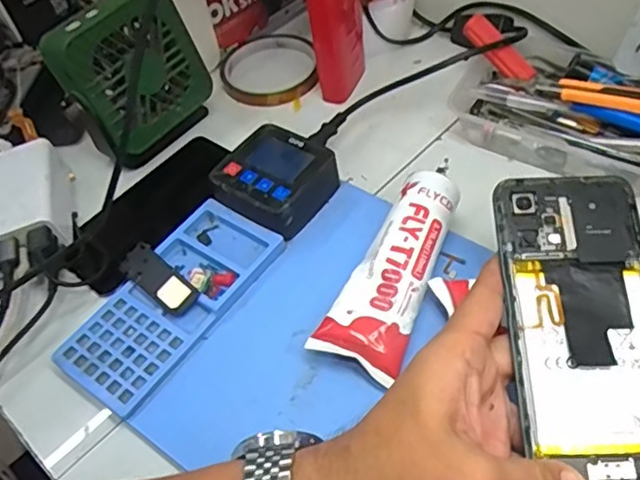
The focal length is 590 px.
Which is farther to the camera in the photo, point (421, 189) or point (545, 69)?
point (545, 69)

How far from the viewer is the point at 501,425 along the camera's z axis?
281 mm

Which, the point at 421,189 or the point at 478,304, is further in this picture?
the point at 421,189

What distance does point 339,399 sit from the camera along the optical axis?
0.342m

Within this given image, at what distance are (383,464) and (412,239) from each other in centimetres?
16.2

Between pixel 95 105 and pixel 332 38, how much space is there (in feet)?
0.606

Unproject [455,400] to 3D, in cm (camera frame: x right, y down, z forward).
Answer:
(5.7, 6.8, 24.8)

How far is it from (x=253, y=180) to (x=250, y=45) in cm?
21.3

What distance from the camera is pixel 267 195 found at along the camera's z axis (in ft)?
1.331

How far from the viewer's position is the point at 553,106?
1.457ft

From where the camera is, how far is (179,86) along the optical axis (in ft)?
1.591

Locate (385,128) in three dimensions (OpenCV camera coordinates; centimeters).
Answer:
(5.3, -9.0, 48.4)

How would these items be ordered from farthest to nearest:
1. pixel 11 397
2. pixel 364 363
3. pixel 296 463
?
1. pixel 11 397
2. pixel 364 363
3. pixel 296 463

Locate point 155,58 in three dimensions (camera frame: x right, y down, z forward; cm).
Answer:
(-12.5, -13.8, 46.1)

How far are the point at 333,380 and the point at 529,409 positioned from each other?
0.383ft

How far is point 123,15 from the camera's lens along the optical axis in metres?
0.436

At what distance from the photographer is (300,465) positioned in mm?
257

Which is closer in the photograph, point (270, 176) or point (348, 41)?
point (270, 176)

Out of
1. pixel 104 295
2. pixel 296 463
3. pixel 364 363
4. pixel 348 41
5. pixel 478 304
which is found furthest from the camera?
pixel 348 41

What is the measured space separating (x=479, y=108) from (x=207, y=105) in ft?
0.758

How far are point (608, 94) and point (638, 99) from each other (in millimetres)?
20

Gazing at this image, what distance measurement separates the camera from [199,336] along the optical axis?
0.371 meters

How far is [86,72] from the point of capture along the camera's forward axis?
0.429 metres
